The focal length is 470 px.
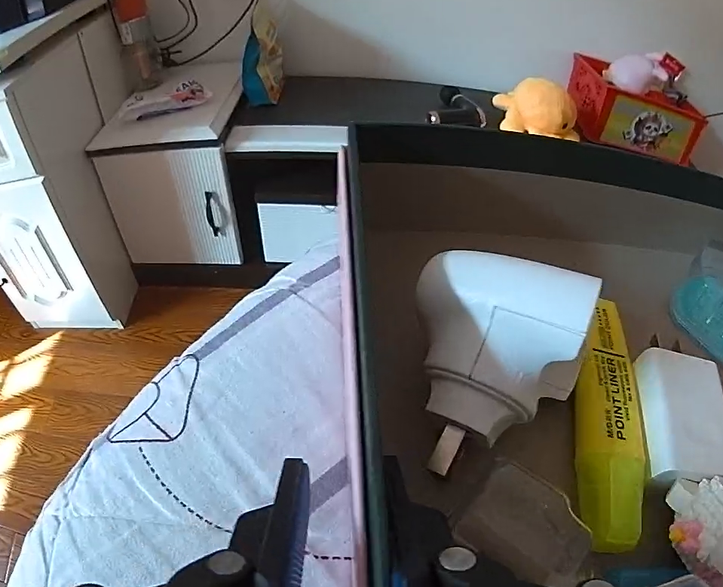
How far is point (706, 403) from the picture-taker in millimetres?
133

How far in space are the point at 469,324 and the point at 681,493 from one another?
0.089 m

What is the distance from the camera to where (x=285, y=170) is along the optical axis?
913mm

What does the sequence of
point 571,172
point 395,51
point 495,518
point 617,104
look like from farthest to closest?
1. point 395,51
2. point 617,104
3. point 571,172
4. point 495,518

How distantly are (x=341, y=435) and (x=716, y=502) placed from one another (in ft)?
0.418

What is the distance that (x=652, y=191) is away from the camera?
0.637ft

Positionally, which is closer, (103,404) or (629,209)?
(629,209)

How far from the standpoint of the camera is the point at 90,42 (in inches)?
29.55

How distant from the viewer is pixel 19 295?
914 mm

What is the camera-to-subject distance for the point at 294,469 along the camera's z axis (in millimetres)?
102

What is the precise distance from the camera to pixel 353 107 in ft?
3.187

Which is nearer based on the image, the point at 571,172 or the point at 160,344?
the point at 571,172

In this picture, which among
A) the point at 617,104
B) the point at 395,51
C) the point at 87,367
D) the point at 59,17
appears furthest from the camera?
the point at 395,51

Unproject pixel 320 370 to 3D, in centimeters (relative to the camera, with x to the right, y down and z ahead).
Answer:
(-1.5, 2.7, 16.2)

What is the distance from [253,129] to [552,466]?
0.897 metres

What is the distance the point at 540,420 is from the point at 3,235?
3.409ft

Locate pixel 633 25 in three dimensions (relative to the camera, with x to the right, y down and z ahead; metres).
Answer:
(0.714, -0.728, 0.918)

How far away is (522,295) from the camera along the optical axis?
0.124m

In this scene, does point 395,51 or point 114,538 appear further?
point 395,51

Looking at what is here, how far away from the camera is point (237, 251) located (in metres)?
1.042

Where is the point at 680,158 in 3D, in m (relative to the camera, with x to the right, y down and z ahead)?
(0.829, -0.379, 0.969)

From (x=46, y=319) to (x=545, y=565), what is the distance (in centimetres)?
123.5

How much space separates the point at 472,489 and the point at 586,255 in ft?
0.458
